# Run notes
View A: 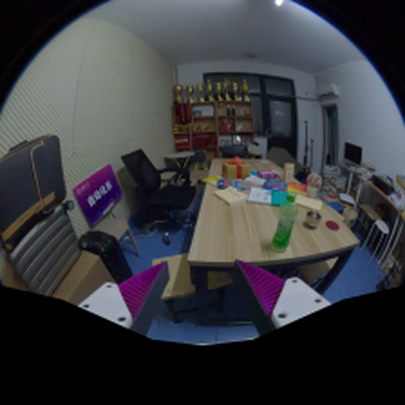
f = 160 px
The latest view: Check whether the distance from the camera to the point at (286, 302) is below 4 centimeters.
No
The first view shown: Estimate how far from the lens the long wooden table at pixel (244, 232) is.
Approximately 63.4 centimeters
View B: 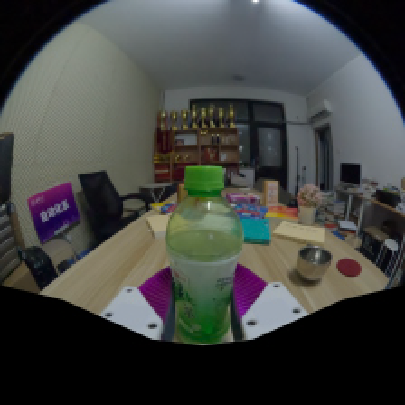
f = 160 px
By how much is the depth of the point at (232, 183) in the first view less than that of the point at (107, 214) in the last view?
20.2 centimeters
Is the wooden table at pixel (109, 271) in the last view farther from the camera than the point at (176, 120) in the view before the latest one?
No
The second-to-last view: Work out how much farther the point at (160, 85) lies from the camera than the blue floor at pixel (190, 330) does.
Approximately 146.0 centimeters
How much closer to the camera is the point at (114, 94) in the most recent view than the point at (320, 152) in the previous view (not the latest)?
169.5 centimeters
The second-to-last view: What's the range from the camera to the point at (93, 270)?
Approximately 69.1 centimeters
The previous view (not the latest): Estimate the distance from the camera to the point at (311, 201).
Approximately 80.4 centimeters
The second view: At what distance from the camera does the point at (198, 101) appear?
Approximately 307.4 centimeters
